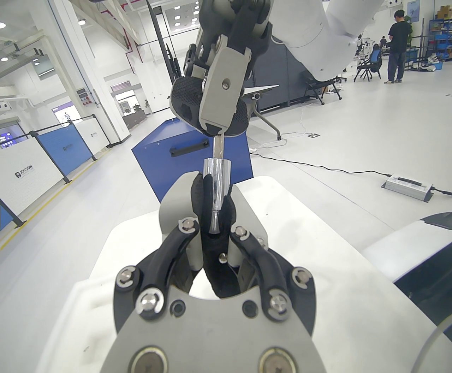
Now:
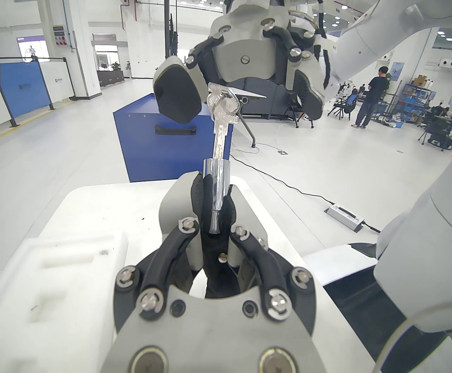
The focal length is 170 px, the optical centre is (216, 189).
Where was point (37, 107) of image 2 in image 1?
[82, 162]
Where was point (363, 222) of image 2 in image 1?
[432, 188]
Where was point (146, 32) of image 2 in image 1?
[153, 68]
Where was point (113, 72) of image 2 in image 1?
[136, 113]
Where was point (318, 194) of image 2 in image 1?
[369, 169]
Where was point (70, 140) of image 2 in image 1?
[113, 182]
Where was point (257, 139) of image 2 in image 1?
[282, 130]
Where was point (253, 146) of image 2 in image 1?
[279, 138]
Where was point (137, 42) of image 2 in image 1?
[148, 81]
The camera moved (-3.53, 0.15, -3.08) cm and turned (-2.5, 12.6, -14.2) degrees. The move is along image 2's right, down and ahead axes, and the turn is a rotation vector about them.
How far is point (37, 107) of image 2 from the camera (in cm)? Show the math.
In image 1: (82, 162)
Lens distortion: too large to triangulate
Depth ≈ 340.8 cm
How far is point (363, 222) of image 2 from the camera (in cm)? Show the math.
In image 1: (432, 188)
Lens distortion: too large to triangulate
Depth ≈ 132.1 cm
